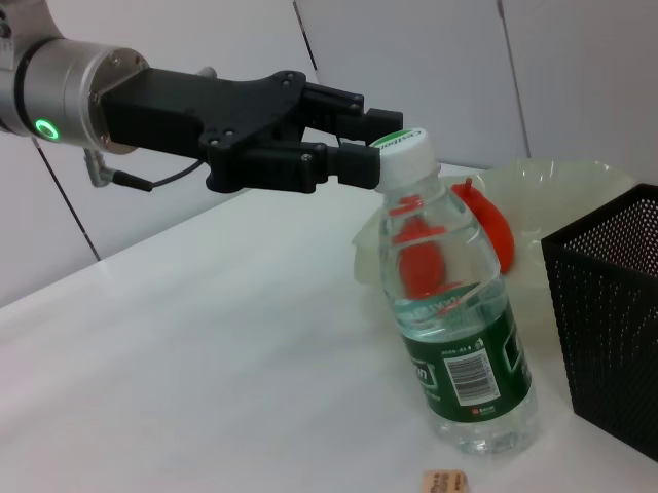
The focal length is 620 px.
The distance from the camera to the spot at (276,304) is 58.4 centimeters.
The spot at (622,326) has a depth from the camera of 28.2 centimeters.
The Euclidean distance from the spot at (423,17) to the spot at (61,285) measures 56.2 centimeters.
